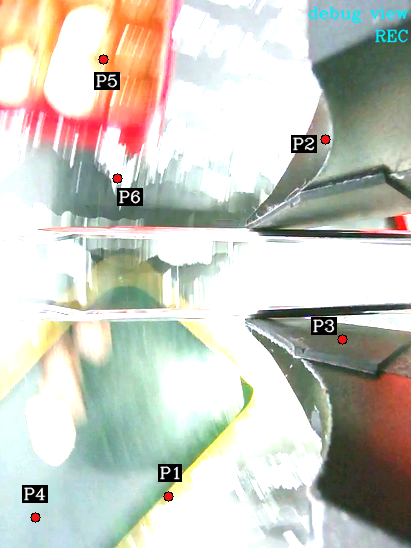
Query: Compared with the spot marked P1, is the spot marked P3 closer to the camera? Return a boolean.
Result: True
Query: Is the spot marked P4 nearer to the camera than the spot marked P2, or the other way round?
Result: The spot marked P2.
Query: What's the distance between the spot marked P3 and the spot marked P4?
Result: 33.4 cm.
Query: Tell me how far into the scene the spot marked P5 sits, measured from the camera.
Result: 27.5 cm.
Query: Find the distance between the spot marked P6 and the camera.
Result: 28.9 cm.
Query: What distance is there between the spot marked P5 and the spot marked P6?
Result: 9.7 cm.
